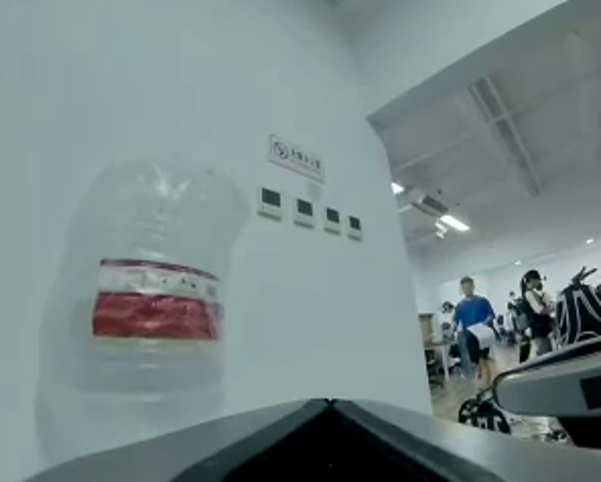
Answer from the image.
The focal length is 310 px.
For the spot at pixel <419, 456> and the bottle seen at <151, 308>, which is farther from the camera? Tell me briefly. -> The bottle seen at <151, 308>, by depth.
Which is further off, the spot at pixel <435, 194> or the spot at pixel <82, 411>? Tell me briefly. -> That would be the spot at pixel <435, 194>.
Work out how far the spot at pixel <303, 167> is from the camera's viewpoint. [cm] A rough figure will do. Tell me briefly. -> About 113 centimetres from the camera.
